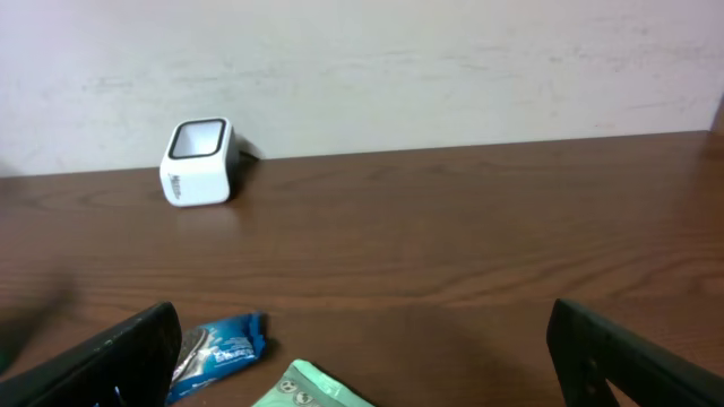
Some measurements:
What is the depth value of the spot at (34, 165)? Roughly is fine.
Estimated at 639 millimetres.

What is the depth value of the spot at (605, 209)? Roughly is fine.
Estimated at 431 millimetres.

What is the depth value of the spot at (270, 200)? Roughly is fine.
Estimated at 505 millimetres.

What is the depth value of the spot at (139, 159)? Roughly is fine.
Estimated at 632 millimetres.

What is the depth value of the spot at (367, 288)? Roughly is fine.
Estimated at 346 millimetres.

